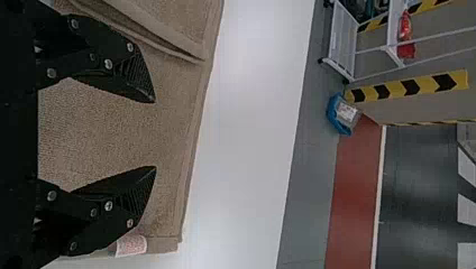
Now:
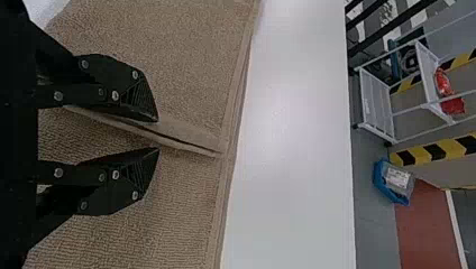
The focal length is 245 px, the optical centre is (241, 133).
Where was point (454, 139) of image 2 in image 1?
[399, 81]
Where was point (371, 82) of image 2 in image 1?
[342, 16]
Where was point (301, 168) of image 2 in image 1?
[262, 84]
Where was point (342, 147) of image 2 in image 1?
[298, 71]
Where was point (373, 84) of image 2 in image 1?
[344, 19]
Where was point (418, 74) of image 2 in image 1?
[386, 15]
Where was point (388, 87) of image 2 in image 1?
[358, 25]
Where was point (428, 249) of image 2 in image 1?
[357, 170]
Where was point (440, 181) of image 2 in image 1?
[380, 117]
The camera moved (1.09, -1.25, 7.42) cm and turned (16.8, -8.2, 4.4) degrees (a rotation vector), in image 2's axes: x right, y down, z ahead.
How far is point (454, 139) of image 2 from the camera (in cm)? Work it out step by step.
Same point in image 1: (399, 81)
Lens distortion: small
With the camera's turn undone = (399, 81) rotated by (-16.8, 8.2, -4.4) degrees = (446, 138)
Disparity in x = 446 - 454 = -8 px, too small to triangulate
Depth by eye ≈ 158.7 cm
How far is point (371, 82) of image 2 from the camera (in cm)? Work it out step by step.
Same point in image 1: (342, 16)
Lens distortion: small
With the camera's turn undone = (342, 16) rotated by (-16.8, 8.2, -4.4) degrees = (367, 82)
Disparity in x = 367 - 371 = -4 px, too small to triangulate
Depth by eye ≈ 200.1 cm
